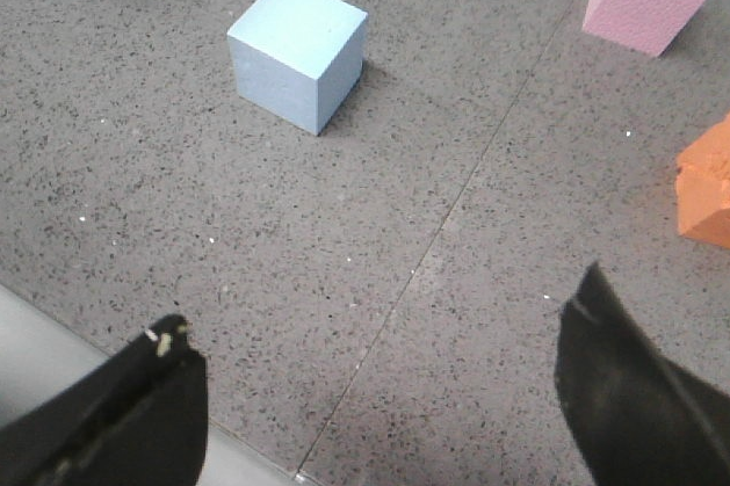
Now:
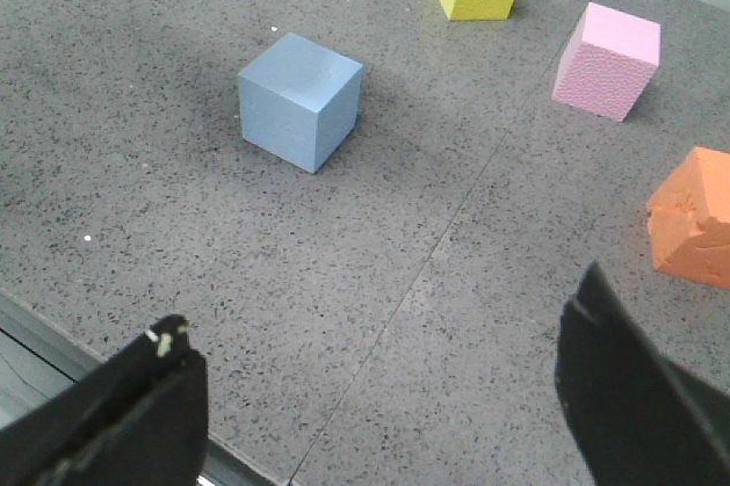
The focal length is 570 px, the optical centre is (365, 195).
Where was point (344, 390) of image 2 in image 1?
[351, 376]
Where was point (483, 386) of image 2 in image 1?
[492, 369]
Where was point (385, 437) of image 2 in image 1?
[392, 425]
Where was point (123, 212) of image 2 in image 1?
[117, 188]
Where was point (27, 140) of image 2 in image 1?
[8, 107]
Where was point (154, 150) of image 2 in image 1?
[145, 113]
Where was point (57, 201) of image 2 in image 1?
[47, 177]
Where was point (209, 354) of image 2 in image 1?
[214, 343]
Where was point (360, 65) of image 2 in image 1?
[364, 13]
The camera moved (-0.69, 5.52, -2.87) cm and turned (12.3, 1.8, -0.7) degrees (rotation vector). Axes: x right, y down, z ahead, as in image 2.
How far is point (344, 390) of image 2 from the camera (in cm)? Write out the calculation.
In image 1: (351, 376)
Lens distortion: small
Corrected for the turn = (351, 376) rotated by (-12.3, -1.8, 0.7) degrees = (327, 523)
Parallax in y = 523 - 390 = 133 px
Pixels from centre = 523 - 195 = 328 px
Depth = (focal length * move down - pixels from centre * move ahead) / parallax = (570 * 5.52 - 328 * (-2.87)) / 133 = (3146.4 - (-941.36)) / 133 = 4087.76 / 133 = 30.7 cm
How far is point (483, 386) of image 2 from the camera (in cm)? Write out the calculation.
In image 1: (492, 369)
Lens distortion: small
Corrected for the turn = (492, 369) rotated by (-12.3, -1.8, 0.7) degrees = (481, 514)
Parallax in y = 514 - 386 = 128 px
Pixels from centre = 514 - 195 = 319 px
Depth = (focal length * move down - pixels from centre * move ahead) / parallax = (570 * 5.52 - 319 * (-2.87)) / 128 = (3146.4 - (-915.53)) / 128 = 4061.93 / 128 = 31.7 cm
